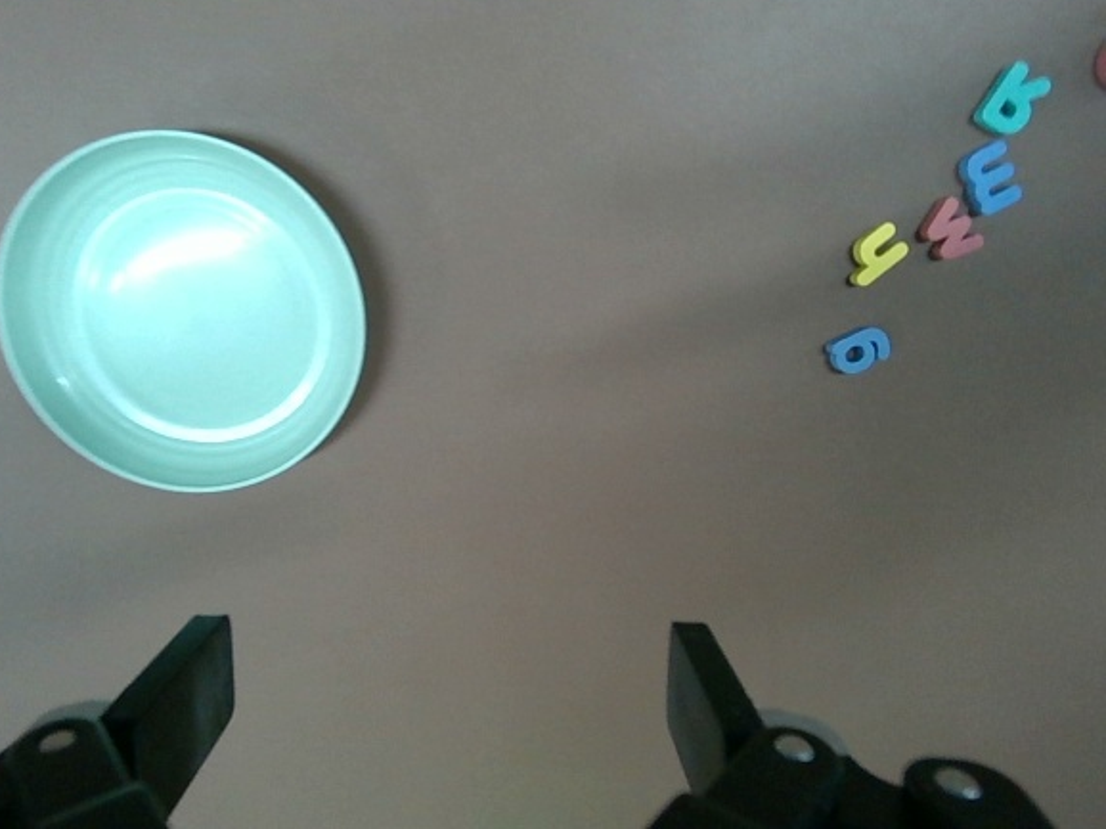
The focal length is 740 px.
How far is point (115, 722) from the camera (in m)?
0.114
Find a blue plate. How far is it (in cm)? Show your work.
Position in the image: (176, 293)
Edge pixels: (43, 175), (315, 447)
Apparent size = sqrt((315 - 43)^2 + (447 - 175)^2) = 385 px
True size ≈ 19.8 cm
Depth = focal length * true size / apparent size = 740 * 19.8 / 385 = 38.1 cm
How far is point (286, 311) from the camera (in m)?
0.421
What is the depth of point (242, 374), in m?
0.430
